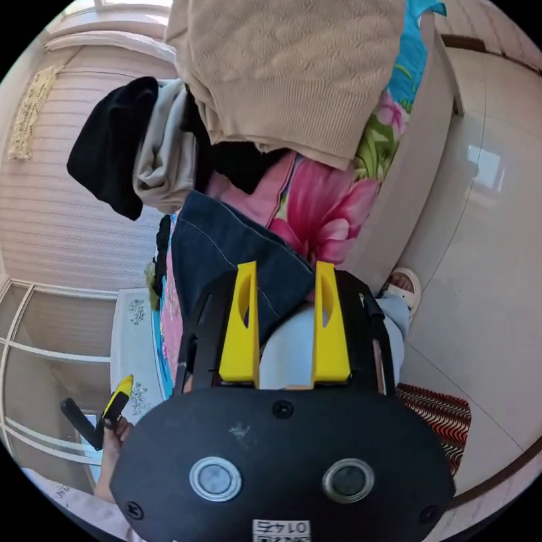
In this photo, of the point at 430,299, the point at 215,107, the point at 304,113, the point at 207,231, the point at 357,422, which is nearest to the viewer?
the point at 357,422

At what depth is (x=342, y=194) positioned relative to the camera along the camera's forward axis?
0.286 metres

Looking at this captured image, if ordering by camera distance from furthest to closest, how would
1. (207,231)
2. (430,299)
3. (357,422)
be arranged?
(430,299) > (207,231) > (357,422)

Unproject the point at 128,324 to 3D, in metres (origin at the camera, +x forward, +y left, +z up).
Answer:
(2.151, 2.027, -0.753)

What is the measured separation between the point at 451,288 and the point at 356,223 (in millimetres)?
794

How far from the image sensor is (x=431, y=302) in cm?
69.6

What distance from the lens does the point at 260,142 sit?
0.276 metres

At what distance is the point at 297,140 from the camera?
25.3cm

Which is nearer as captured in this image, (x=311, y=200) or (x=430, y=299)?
(x=311, y=200)

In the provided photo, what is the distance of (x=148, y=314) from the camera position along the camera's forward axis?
2393 mm

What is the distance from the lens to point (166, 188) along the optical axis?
0.476 meters

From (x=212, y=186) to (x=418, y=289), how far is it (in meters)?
0.986

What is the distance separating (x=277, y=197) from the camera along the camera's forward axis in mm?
331

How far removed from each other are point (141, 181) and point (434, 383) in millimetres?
1465

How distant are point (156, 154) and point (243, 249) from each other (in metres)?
0.418

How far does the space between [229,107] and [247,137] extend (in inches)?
3.28

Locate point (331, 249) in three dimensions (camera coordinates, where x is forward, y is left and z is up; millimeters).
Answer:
(326, -110, 40)

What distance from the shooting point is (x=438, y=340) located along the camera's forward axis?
644 millimetres

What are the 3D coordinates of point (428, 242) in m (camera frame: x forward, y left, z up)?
(0.711, -0.783, 0.138)

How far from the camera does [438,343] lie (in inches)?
25.28

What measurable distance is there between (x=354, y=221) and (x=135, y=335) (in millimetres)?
2845

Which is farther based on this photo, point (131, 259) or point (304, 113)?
point (131, 259)
